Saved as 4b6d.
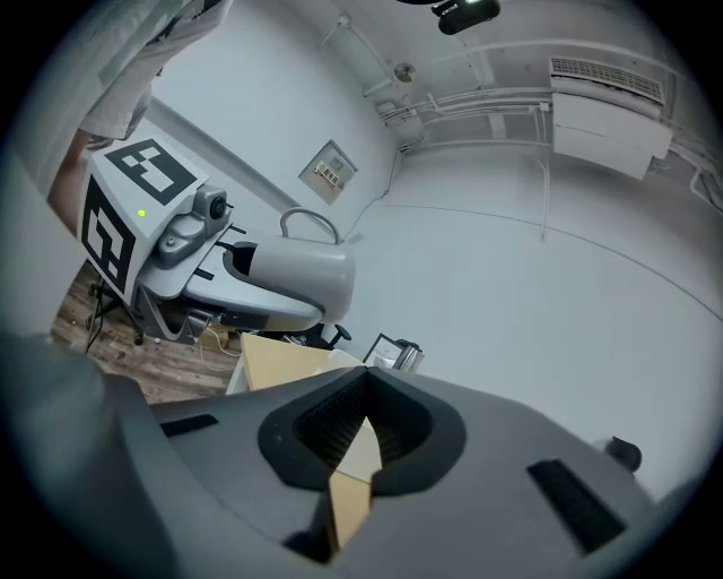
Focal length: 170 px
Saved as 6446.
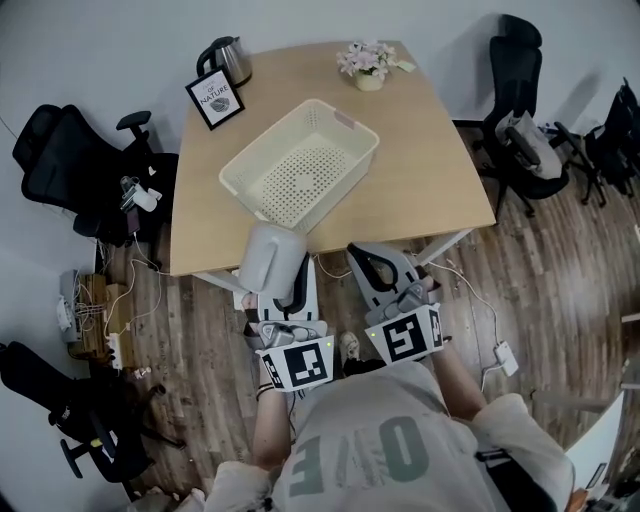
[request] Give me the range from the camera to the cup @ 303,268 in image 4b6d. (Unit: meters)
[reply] 0.12 m.
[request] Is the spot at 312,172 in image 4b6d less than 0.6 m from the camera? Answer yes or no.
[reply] no
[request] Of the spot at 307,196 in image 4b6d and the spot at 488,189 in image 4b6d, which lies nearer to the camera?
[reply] The spot at 488,189 in image 4b6d is in front.
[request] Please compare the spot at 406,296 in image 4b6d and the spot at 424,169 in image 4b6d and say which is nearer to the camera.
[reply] the spot at 406,296 in image 4b6d
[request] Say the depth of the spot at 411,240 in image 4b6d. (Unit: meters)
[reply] Close to 1.42 m.
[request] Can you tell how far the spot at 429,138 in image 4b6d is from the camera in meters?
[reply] Approximately 1.50 m.
